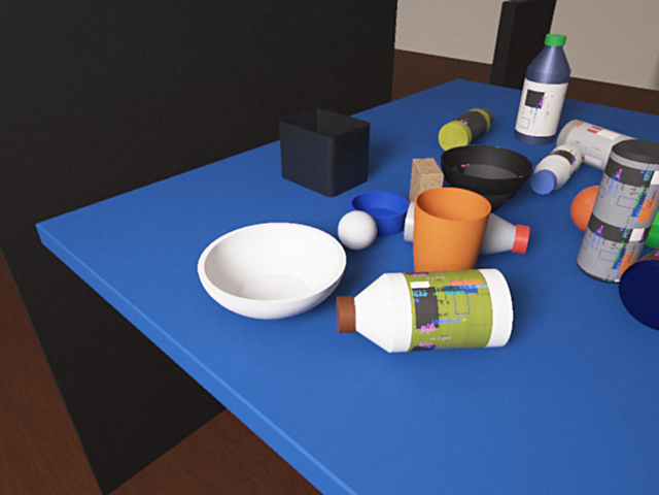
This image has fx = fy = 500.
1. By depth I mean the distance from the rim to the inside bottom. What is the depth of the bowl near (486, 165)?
6 cm
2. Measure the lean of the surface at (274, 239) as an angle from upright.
29 degrees
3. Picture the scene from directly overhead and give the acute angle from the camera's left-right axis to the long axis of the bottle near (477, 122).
54 degrees
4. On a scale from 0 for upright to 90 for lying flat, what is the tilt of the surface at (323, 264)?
40 degrees
